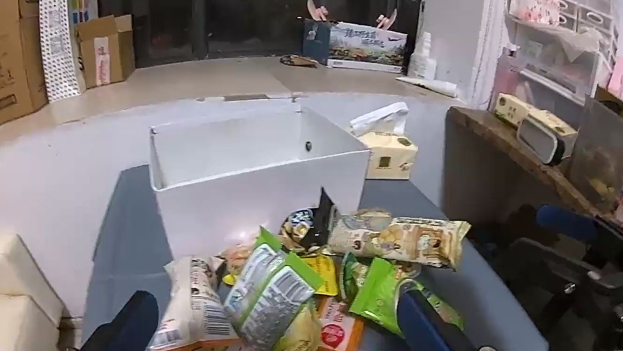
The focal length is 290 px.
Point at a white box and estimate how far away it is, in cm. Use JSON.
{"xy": [223, 178], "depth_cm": 31.1}
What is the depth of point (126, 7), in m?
0.750
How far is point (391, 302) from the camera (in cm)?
27.1
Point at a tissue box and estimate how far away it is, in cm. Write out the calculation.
Position in the image: (391, 159)
Opposite edges: (387, 179), (388, 132)
Size in the image = √((388 − 387)² + (179 − 132)²) = 47 px
Actual size ≈ 9.0 cm
Distance = focal length × actual size ÷ size in the image = 290 × 9.0 ÷ 47 = 55.5 cm
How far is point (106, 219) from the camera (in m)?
0.427
